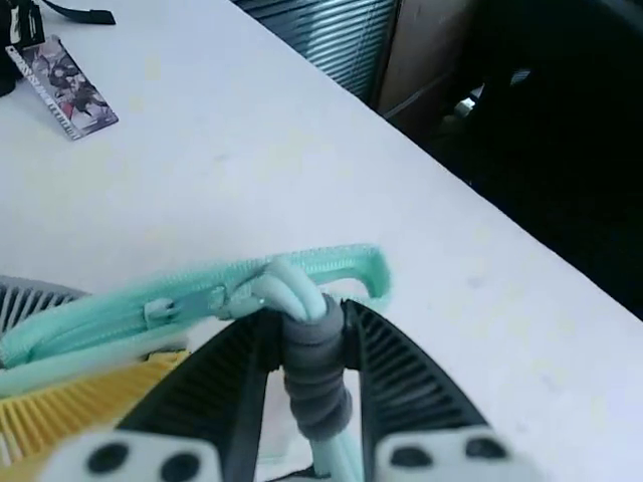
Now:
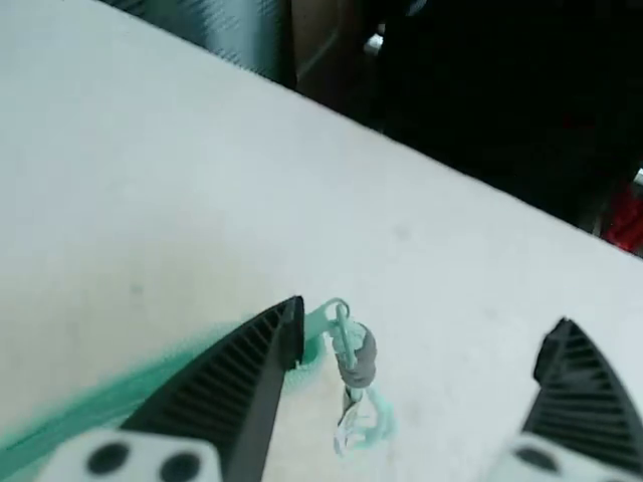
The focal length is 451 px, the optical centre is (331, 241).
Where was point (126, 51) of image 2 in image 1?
[269, 55]
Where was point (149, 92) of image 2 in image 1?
[282, 94]
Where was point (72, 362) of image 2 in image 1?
hidden
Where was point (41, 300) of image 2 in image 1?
[156, 244]
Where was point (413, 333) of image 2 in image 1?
[487, 373]
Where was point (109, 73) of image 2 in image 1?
[251, 69]
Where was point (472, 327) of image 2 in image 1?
[547, 385]
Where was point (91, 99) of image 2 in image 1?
[232, 87]
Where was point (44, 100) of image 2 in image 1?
[192, 78]
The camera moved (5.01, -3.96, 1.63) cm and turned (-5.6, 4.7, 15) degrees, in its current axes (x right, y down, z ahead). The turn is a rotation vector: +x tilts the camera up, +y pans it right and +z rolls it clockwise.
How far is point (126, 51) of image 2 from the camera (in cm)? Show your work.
Match in image 1: (269, 55)
Lens distortion: small
Corrected for the turn = (269, 55) rotated by (5.6, -4.7, -15) degrees = (172, 27)
Parallax in x = 172 - 126 = 46 px
Pixels from centre = 172 - 331 = -159 px
Depth = (focal length * move right - pixels from centre * move ahead) / parallax = (451 * 5.01 - (-159) * 1.63) / 46 = (2259.51 - (-259.17)) / 46 = 2518.68 / 46 = 54.8 cm
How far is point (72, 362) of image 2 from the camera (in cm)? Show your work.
Match in image 1: hidden, so can't triangulate
Depth by eye ≈ 34.4 cm
